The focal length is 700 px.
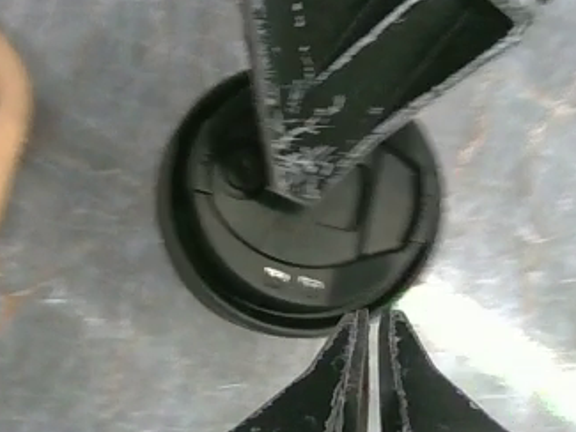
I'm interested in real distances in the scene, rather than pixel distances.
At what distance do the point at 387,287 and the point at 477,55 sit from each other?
8.2cm

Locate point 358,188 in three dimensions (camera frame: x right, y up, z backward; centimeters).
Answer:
(2.1, 0.8, -20.7)

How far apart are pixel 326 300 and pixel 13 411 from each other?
0.155 m

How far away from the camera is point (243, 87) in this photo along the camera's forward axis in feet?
0.704

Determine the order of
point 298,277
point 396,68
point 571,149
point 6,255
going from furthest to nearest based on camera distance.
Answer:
point 571,149 > point 6,255 > point 298,277 > point 396,68

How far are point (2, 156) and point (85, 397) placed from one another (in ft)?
0.329

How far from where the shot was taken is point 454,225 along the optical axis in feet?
1.038

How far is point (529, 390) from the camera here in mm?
305

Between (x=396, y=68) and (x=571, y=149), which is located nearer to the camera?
(x=396, y=68)

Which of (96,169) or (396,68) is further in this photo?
(96,169)

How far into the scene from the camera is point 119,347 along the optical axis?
29.5 cm

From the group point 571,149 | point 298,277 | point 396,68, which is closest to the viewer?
point 396,68

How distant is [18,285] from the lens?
296 millimetres

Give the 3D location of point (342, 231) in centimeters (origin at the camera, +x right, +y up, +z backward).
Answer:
(1.7, -0.5, -20.5)

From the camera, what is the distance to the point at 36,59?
315 mm

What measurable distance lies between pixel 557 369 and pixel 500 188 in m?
0.089

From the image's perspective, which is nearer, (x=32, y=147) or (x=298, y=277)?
(x=298, y=277)

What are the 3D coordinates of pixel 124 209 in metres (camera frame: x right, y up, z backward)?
(-0.068, 0.002, -0.306)

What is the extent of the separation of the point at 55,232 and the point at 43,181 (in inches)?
0.88

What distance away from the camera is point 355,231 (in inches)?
8.09

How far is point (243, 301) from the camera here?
0.207 m

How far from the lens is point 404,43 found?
15.7cm
